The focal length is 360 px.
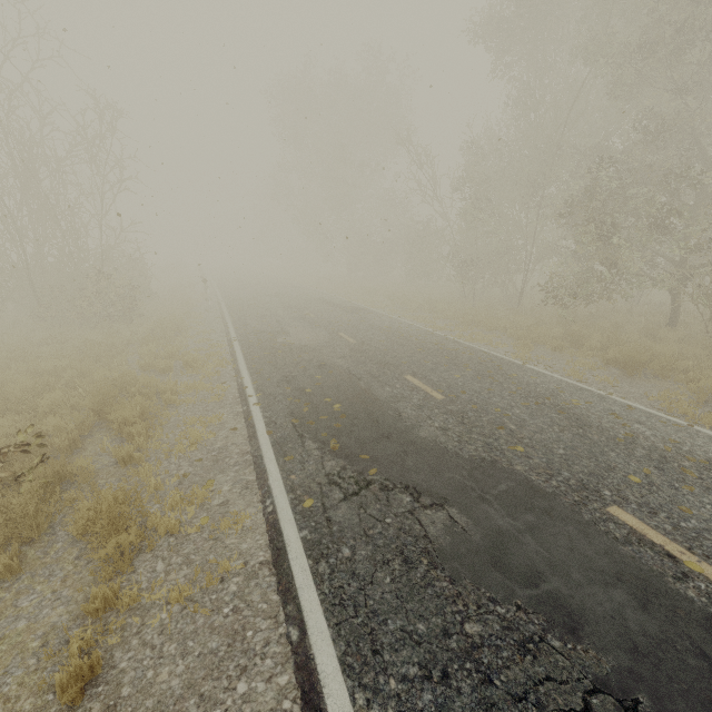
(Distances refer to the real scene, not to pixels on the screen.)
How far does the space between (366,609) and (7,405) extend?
30.6 ft

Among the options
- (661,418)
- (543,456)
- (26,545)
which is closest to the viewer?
(26,545)

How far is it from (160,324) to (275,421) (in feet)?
31.1

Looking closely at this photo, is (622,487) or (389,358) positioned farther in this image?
(389,358)

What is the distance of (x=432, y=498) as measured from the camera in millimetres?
4523

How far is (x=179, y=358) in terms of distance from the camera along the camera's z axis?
11.1 m

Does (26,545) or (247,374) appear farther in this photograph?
(247,374)

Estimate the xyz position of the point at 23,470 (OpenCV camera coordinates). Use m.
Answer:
(-4.73, 1.63, 5.07)

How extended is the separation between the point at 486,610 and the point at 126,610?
3.39 meters

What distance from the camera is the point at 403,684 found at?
8.74 ft

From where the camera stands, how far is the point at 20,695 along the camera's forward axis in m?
2.79

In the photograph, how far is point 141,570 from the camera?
3867 mm

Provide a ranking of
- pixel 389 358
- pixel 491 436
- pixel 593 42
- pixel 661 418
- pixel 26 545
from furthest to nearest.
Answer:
pixel 593 42, pixel 389 358, pixel 661 418, pixel 491 436, pixel 26 545

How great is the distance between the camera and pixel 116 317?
50.9ft

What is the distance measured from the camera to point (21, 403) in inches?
307

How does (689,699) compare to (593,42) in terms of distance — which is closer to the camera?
(689,699)

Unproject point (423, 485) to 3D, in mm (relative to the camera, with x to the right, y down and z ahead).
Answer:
(902, 1738, 4773)

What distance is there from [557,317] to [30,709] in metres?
16.9

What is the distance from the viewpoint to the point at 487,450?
5.53 metres

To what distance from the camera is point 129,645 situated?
10.3 feet

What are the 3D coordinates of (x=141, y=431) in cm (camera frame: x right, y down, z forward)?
(-382, 134, 636)

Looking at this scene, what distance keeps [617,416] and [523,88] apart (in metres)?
17.1

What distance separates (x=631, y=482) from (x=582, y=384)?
14.8 feet
